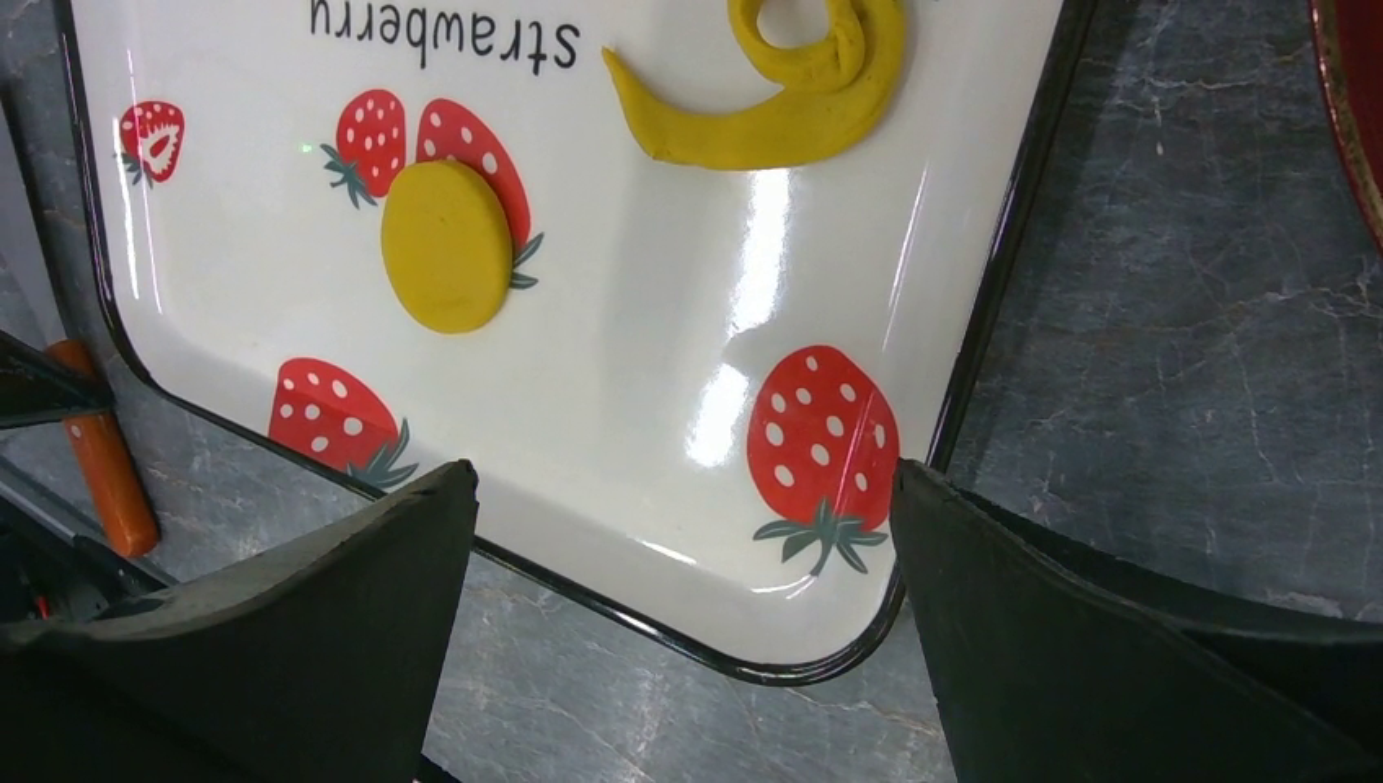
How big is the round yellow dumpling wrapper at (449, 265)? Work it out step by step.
Actual size ≈ 5.3 cm
Edges: (432, 162), (460, 331)
Size in pixels = √((460 - 432)² + (331 - 162)²) = 171 px
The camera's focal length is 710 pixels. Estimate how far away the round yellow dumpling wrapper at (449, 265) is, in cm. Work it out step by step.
Distance = focal length × actual size / size in pixels = 710 × 5.3 / 171 = 22.0 cm
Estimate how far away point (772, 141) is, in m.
0.170
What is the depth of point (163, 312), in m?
0.309
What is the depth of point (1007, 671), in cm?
9.5
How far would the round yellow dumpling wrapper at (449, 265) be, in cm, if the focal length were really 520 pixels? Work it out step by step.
Distance = focal length × actual size / size in pixels = 520 × 5.3 / 171 = 16.1 cm
